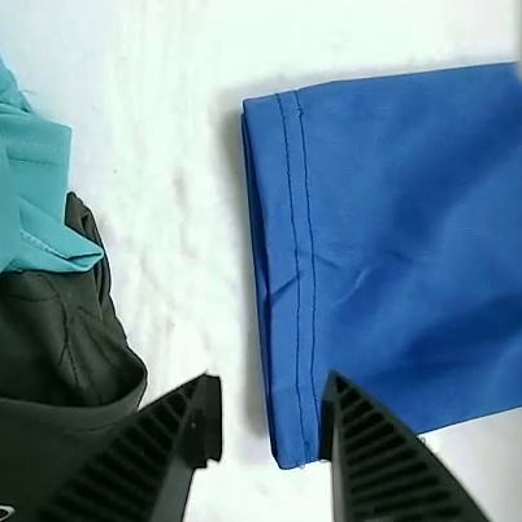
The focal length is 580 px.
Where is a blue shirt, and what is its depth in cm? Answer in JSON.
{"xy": [443, 247], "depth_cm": 24.4}
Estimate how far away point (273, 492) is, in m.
0.28
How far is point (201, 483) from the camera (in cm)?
27.6
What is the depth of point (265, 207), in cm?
23.8
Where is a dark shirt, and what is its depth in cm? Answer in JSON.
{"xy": [1, 378], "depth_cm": 23.3}
